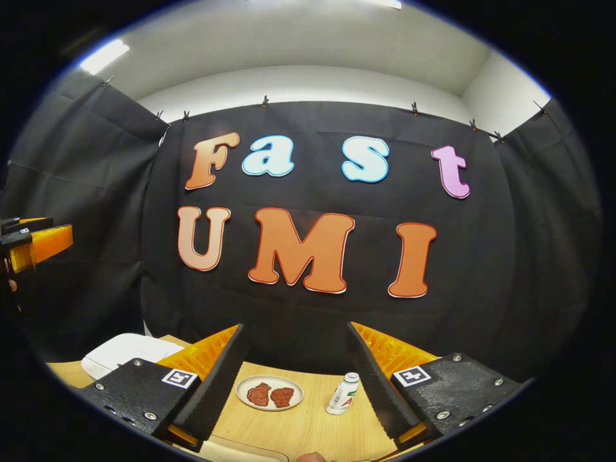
depth from camera for point x=285, y=278
Answer in centimetres.
Answer: Approximately 70.8cm
From the camera's viewpoint, is point x=190, y=140 closer in than point x=300, y=358?
Answer: No
Tell me if point x=196, y=188 is beyond 30cm from the camera.
Answer: Yes
Looking at this photo, what's the depth of point x=135, y=223, in centimetres?
Answer: Approximately 81.4cm
Distance from point x=300, y=358 to point x=285, y=278, in centimetres?
Answer: Approximately 37.2cm
Any idea how far point x=135, y=223 is from point x=190, y=140, in centimetres?
Answer: Approximately 58.7cm
